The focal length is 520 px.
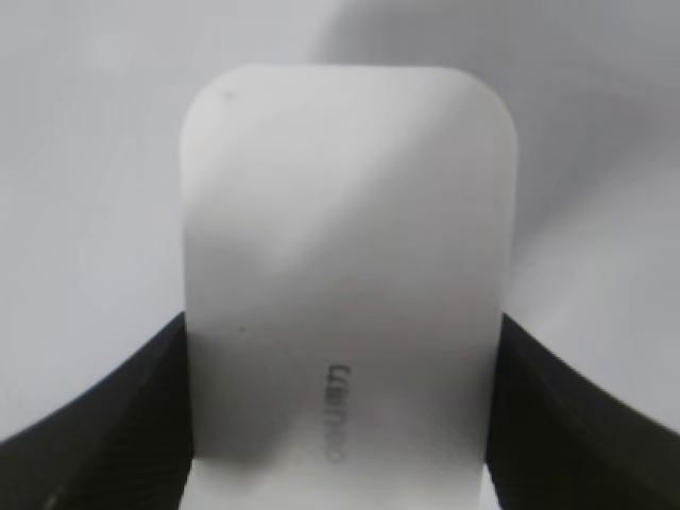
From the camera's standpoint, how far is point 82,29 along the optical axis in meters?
0.185

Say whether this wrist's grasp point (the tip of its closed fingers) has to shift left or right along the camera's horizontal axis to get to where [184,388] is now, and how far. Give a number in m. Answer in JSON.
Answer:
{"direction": "left", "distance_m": 0.029}

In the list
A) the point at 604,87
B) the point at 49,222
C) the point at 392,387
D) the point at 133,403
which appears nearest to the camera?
the point at 133,403

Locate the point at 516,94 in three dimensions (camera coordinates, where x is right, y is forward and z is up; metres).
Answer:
(0.058, 0.176, 0.047)

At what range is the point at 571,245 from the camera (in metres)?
0.187

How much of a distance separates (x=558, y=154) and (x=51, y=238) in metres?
0.193

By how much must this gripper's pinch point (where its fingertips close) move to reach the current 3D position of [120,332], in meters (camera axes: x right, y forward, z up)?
(-0.089, 0.093, -0.014)

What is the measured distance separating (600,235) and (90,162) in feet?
0.617

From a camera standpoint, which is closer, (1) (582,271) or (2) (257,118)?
(2) (257,118)

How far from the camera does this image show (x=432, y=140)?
91 mm

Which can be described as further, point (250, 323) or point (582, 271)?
point (582, 271)

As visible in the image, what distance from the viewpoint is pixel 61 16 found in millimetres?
185

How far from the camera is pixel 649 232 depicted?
18.3 cm

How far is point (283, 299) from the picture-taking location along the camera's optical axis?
97 millimetres

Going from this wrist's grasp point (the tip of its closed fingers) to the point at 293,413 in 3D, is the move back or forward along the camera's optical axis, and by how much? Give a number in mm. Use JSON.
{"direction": "back", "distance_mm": 19}

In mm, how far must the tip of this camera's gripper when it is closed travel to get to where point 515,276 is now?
97

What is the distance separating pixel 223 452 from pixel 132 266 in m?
0.122

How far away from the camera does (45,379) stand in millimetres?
224

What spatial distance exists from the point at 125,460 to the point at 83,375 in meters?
0.171

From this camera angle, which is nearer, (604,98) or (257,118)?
(257,118)

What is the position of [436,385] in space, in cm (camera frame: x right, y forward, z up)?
(1.8, 10.0, -2.9)

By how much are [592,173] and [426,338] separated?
115 millimetres

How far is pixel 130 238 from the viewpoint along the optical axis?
20.4 centimetres

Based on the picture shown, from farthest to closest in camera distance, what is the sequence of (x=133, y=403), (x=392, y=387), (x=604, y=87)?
(x=604, y=87) > (x=392, y=387) > (x=133, y=403)

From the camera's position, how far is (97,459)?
0.066m

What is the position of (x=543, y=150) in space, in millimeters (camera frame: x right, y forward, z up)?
(69, 180, 29)

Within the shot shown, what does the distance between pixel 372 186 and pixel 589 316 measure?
0.451ft
